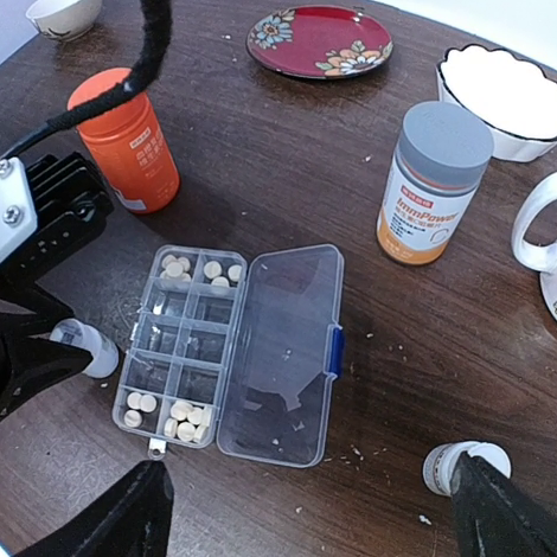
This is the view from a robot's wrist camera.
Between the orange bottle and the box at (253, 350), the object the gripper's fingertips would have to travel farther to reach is the orange bottle.
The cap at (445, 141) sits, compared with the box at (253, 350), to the right in the photo.
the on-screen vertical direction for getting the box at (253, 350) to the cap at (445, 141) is up
